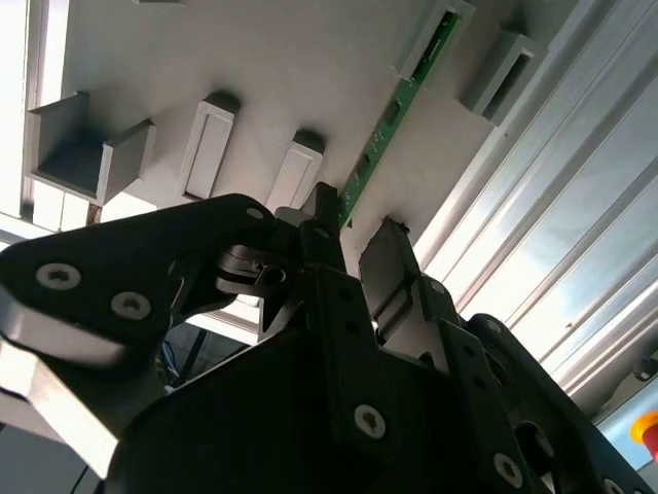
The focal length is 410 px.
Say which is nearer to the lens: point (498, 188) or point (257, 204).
point (257, 204)
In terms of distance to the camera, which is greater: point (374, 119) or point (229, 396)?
point (374, 119)
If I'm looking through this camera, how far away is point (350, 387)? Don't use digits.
seven centimetres
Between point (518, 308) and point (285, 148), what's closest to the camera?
point (285, 148)
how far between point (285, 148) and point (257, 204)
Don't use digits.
ten centimetres
